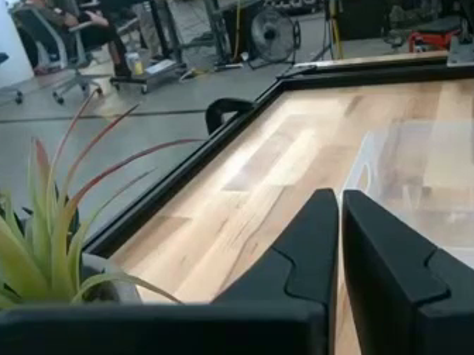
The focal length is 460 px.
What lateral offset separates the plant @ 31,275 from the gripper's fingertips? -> left by 9.4 centimeters
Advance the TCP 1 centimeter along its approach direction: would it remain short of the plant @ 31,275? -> yes
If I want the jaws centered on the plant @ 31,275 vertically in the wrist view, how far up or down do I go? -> down by 3.7 centimeters
